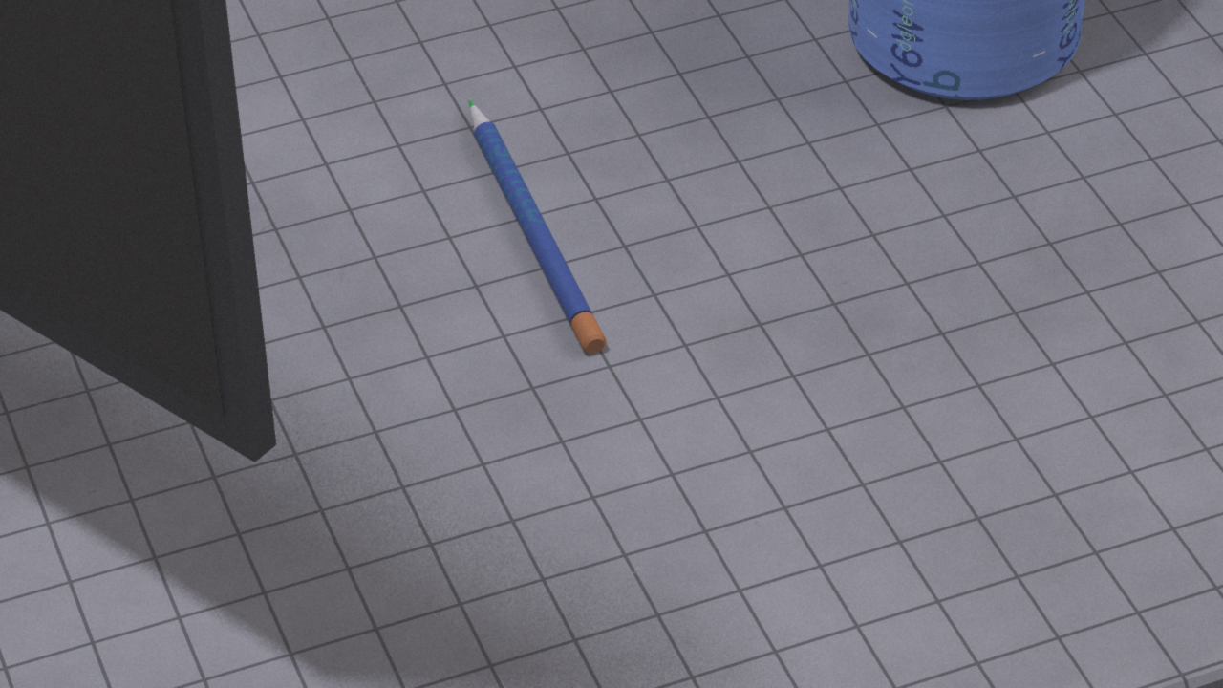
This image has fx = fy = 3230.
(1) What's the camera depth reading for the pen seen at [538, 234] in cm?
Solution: 98.6cm.
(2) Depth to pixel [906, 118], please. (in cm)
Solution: 103.7cm.
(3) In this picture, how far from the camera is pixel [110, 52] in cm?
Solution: 74.9cm.
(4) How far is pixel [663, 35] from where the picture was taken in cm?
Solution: 107.0cm.
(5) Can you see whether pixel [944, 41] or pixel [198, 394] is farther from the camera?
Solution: Pixel [944, 41].
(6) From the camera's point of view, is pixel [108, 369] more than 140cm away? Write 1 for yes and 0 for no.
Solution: 0
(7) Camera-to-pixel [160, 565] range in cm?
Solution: 89.5cm.
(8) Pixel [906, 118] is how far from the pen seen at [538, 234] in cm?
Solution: 13.4cm.
